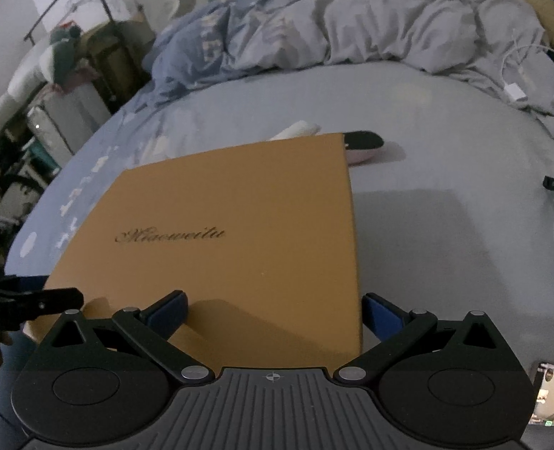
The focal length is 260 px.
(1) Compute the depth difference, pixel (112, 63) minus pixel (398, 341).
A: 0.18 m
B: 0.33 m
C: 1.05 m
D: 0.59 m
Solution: C
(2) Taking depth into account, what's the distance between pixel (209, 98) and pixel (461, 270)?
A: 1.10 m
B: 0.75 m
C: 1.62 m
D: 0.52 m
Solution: B
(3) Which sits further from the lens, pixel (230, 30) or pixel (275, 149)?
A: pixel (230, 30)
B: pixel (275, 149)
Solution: A
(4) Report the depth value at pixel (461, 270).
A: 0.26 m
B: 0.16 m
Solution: A
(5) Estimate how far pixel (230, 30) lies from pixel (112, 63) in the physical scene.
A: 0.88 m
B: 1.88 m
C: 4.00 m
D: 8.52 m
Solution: A
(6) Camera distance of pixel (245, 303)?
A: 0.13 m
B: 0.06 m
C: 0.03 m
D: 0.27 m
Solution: A
